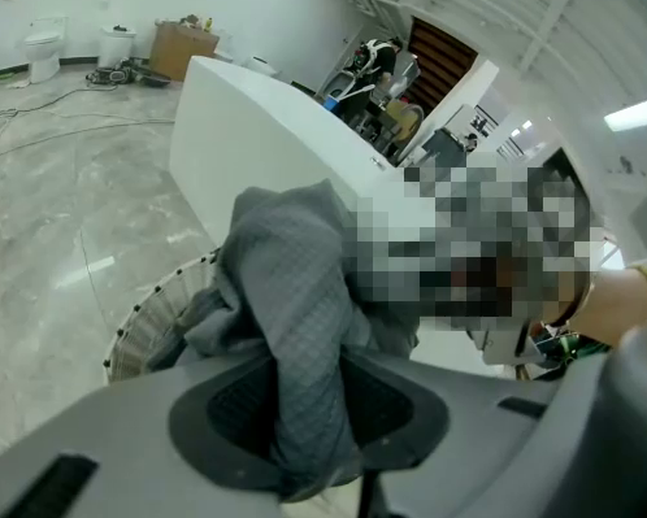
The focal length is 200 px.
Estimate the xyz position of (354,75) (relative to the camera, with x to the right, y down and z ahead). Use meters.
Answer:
(0.393, -2.079, 1.725)

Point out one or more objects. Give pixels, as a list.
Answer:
- cloth [307, 348]

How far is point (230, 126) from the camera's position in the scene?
17.82 inches

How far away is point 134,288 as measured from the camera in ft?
1.530

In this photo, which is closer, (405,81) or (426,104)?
(405,81)

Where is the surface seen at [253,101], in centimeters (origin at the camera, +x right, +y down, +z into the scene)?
(-16.6, -39.1, 38.5)

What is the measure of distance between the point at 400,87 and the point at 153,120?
3537 mm

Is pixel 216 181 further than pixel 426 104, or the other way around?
pixel 426 104

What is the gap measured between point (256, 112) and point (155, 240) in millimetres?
579

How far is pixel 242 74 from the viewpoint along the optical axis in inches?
25.11

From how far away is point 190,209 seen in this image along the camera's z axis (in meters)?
0.735

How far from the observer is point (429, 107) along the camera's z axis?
330.6 centimetres

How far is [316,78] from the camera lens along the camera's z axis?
11.166 ft

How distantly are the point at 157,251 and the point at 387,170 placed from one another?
1051 millimetres

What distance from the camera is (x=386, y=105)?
8.138 ft

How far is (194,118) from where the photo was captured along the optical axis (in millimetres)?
524

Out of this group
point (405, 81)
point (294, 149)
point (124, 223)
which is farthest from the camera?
point (405, 81)

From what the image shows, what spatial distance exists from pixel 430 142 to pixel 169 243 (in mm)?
3451
